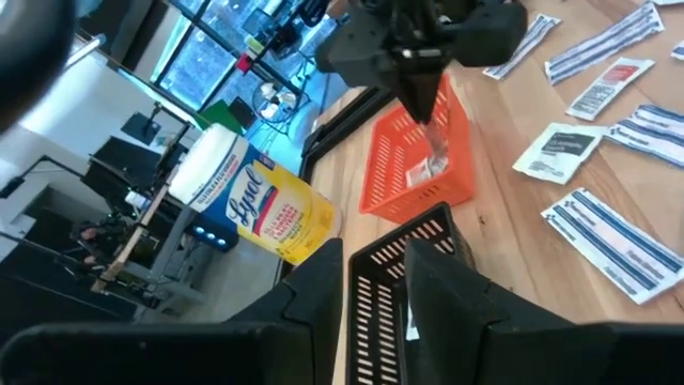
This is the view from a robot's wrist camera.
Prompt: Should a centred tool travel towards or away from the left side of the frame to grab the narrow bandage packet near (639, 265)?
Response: Away from.

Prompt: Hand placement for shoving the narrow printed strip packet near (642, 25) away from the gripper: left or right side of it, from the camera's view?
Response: Left.

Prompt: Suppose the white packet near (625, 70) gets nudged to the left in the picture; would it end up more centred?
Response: Yes.

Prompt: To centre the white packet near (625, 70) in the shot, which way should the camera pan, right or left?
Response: Right.

